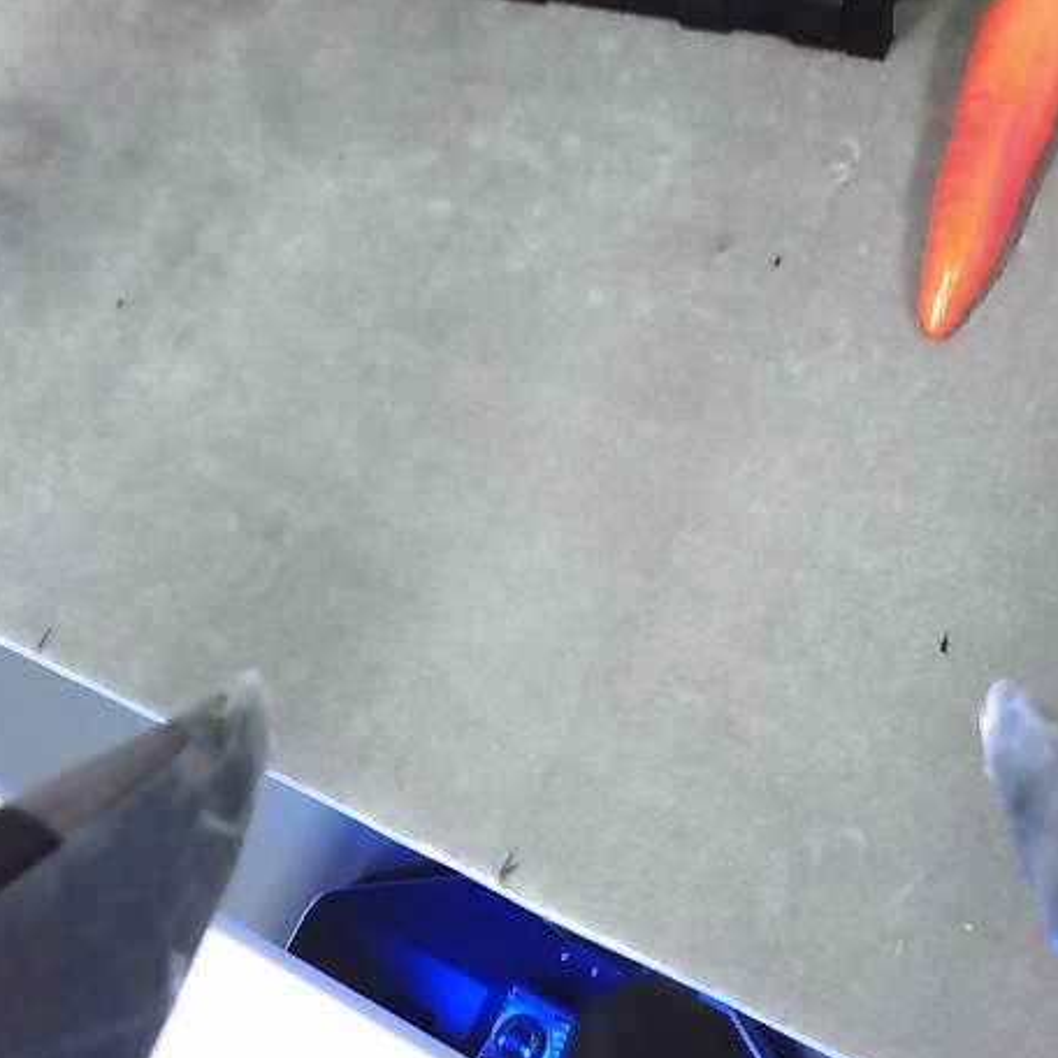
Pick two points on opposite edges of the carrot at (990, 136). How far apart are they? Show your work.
Actual size ~ 3.3 cm
Edge pixels: (954, 123), (1039, 155)
Size in pixels = sqrt((1039 - 954)**2 + (155 - 123)**2) = 91 px
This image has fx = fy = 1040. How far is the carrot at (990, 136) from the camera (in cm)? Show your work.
Distance = focal length * actual size / size in pixels = 1040 * 3.3 / 91 = 37.7 cm
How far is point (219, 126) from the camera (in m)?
0.506
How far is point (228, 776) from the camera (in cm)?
11.7
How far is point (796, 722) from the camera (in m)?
0.346
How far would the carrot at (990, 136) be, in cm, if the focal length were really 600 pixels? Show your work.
Distance = focal length * actual size / size in pixels = 600 * 3.3 / 91 = 21.8 cm
